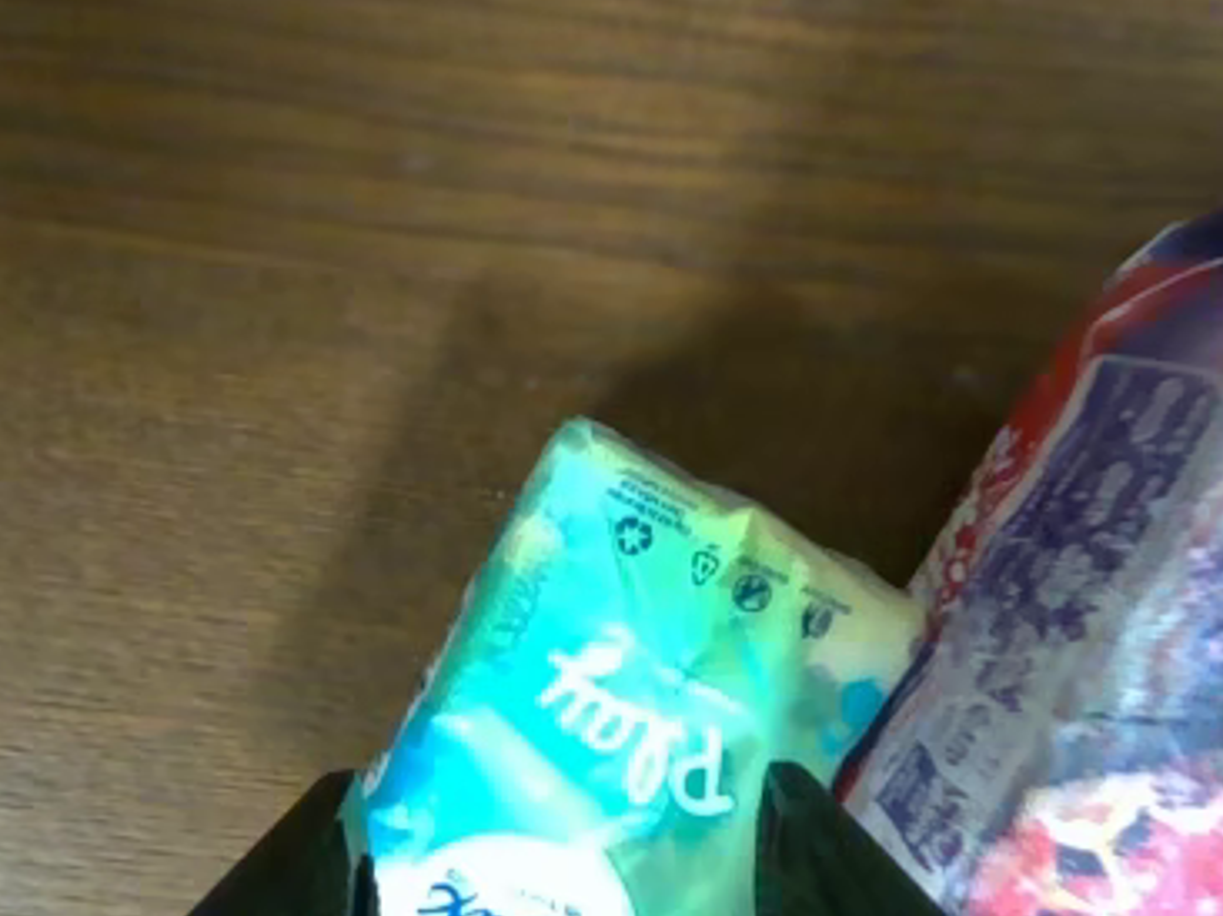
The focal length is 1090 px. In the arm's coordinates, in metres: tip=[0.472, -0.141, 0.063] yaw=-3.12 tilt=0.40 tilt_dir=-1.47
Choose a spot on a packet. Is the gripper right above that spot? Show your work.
Packet: pixel (676, 653)
Where the gripper would land: (572, 712)
Offset right in the image: about 0.012 m
Offset up in the image: about 0.008 m
Image right, in the arm's axes = (cos(yaw), sin(yaw)) = (cos(-3.12), sin(-3.12)) = (-1.000, -0.022)
Image up, in the arm's axes = (-sin(yaw), cos(yaw)) = (0.022, -1.000)
Move = offset right * image right + offset up * image up = 0.012 * (-1.000, -0.022) + 0.008 * (0.022, -1.000) = (-0.012, -0.008) m
Target = tip + move = (0.472, -0.141) + (-0.012, -0.008) = (0.460, -0.149) m
Distance to move = sqrt((-0.012)^2 + (-0.008)^2) = 0.014 m
Lined up (within 0.02 m)? 0.014 < 0.02, so yes
